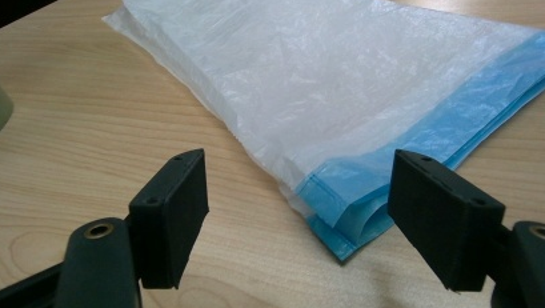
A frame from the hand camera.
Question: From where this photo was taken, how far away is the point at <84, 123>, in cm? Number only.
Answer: 24.4

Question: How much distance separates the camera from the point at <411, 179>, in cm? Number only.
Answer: 8.8

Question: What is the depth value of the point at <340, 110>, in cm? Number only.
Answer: 19.5

